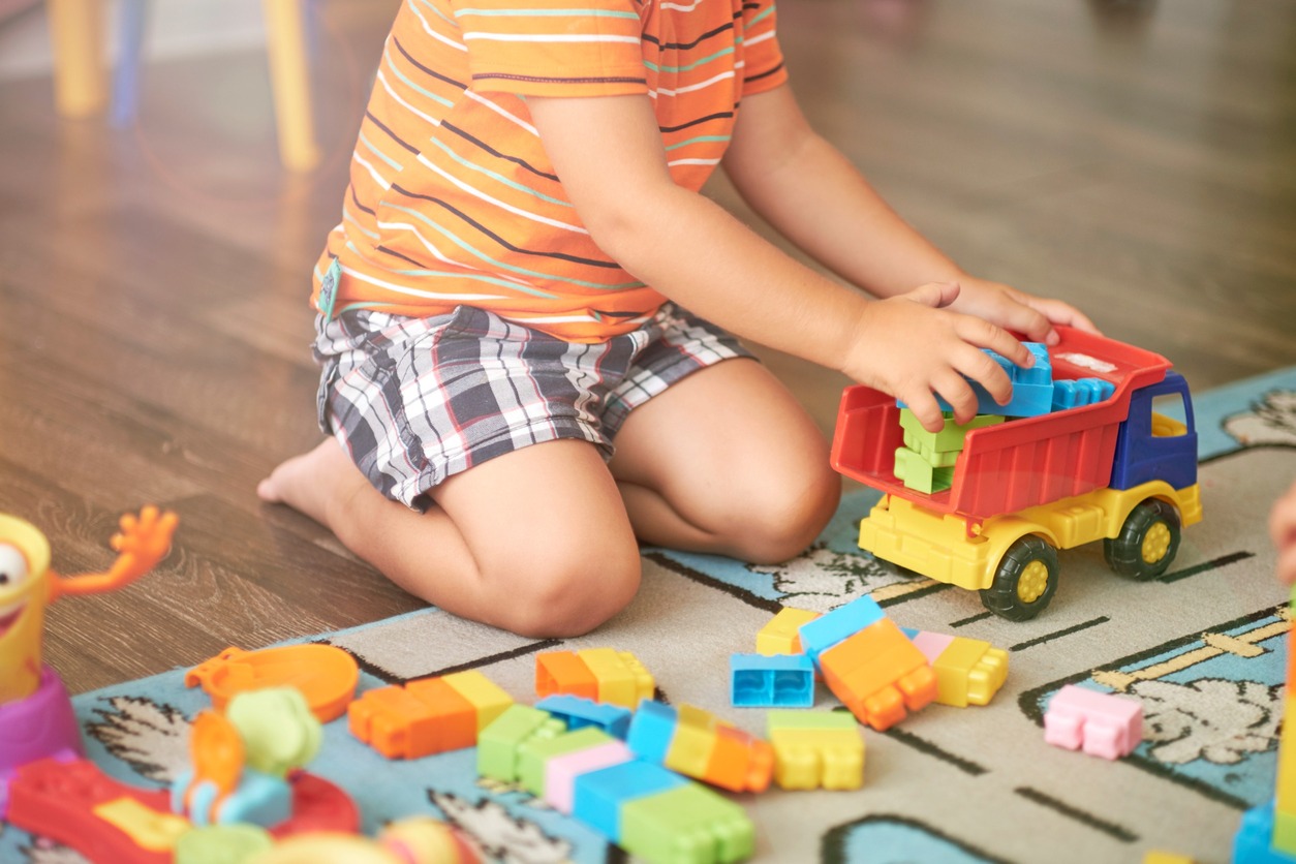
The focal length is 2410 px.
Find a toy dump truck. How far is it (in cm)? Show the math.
Location: (1037, 482)
Edge pixels: (861, 523), (1195, 449)
Span in the image = sqrt((1195 - 861)^2 + (523 - 449)^2) = 342 px
True span: about 19.8 cm
Depth = focal length * true span / span in the image = 2410 * 19.8 / 342 = 139.5 cm
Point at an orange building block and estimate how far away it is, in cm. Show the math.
Location: (413, 719)
Edge pixels: (347, 719), (475, 719)
Span in the image = 475 - 347 = 128 px
True span: about 6.5 cm
Depth = focal length * true span / span in the image = 2410 * 6.5 / 128 = 122.4 cm
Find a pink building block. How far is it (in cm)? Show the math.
Location: (1094, 721)
Edge pixels: (1045, 714), (1142, 731)
Span in the image = sqrt((1142 - 1045)^2 + (731 - 714)^2) = 98 px
True span: about 5.1 cm
Depth = focal length * true span / span in the image = 2410 * 5.1 / 98 = 125.4 cm
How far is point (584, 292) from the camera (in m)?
1.456
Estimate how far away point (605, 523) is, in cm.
137.6
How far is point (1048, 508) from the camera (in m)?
1.401
